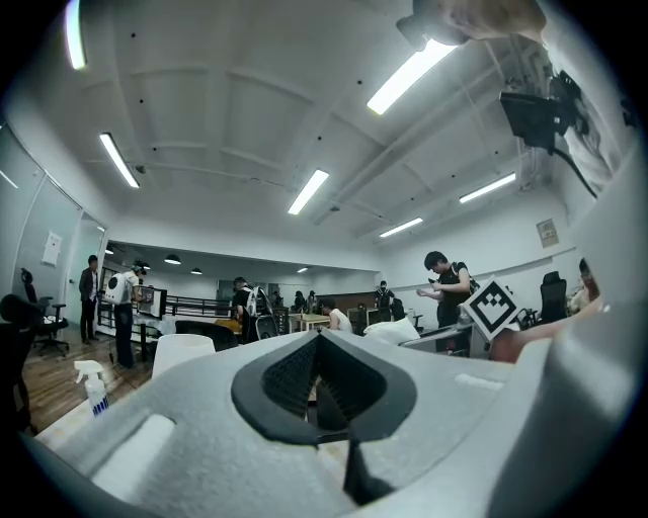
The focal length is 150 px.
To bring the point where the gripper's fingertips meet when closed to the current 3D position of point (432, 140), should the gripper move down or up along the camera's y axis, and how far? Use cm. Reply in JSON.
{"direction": "up", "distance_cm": 198.8}

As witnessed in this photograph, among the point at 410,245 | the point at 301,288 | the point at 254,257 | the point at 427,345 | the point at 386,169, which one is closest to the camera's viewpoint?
the point at 427,345

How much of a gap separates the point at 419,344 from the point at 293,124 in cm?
288.0

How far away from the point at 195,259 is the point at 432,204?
8034 mm

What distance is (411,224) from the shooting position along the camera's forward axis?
3.28 metres

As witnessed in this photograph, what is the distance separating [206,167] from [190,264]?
164.77 inches

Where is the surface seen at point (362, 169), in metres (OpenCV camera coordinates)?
(0.814, -1.735, 2.736)

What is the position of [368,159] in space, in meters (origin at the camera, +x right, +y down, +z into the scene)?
(0.861, -1.823, 2.509)

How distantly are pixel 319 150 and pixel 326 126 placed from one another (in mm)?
451

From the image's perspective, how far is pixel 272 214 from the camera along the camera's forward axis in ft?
12.85

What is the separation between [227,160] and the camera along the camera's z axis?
8.024 ft

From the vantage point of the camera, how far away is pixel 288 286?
5410 millimetres

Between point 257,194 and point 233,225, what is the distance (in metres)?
0.95

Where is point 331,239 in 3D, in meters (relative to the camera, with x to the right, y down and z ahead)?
(0.301, -0.548, 4.673)

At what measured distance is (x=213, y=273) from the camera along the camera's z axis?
16.143 ft

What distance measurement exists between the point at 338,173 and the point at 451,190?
2510 mm

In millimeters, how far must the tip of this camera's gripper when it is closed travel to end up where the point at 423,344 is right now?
196

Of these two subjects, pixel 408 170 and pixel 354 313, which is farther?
pixel 354 313

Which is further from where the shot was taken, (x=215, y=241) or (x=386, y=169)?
(x=215, y=241)

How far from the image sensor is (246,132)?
6.456 ft

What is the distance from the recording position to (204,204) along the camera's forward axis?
10.060 feet

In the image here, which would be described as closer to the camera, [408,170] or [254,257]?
[408,170]

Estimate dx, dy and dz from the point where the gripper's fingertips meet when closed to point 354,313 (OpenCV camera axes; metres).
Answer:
(1.354, 2.265, 5.913)

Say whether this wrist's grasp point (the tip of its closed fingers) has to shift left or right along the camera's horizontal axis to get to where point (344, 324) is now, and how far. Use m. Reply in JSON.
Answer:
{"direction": "right", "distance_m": 0.342}

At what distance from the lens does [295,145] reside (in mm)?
2299

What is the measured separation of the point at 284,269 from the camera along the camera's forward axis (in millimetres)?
5506

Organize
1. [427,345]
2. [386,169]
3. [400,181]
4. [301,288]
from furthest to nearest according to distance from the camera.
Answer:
[301,288]
[400,181]
[386,169]
[427,345]
